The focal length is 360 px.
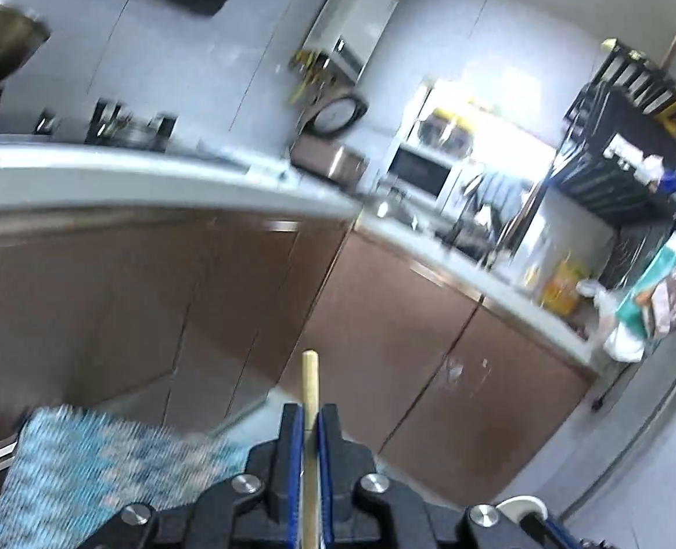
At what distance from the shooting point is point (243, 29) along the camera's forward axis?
0.961m

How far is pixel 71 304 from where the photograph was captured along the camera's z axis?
34.3 cm

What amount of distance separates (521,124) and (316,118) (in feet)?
3.000

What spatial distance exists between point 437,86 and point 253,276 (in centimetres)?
133.6

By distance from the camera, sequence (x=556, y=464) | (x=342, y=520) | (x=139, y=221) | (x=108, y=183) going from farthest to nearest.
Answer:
(x=556, y=464) → (x=139, y=221) → (x=108, y=183) → (x=342, y=520)

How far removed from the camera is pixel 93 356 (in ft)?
1.349

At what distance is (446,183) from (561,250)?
1.852ft

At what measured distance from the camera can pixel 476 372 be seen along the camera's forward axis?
979mm

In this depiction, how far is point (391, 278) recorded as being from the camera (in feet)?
3.455

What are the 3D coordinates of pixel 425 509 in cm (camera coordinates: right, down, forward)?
(2.2, 5.4, 6.8)

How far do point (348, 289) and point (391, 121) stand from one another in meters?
0.915

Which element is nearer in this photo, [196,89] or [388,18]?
[196,89]

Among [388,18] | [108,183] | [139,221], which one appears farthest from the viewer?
[388,18]

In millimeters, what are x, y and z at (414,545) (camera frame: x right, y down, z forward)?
(17, 54, 56)

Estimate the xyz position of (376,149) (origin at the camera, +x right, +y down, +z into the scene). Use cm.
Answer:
(18.4, -58.4, 158.5)

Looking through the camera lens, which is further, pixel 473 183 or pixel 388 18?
pixel 388 18

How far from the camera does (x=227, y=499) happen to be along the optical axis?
69 mm

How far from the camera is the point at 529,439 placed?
925 mm

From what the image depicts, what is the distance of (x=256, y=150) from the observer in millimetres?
1368

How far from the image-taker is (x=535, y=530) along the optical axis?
0.498 feet

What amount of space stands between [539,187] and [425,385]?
94.6 cm

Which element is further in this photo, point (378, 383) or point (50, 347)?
point (378, 383)

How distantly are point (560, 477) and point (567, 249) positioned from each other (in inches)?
37.11
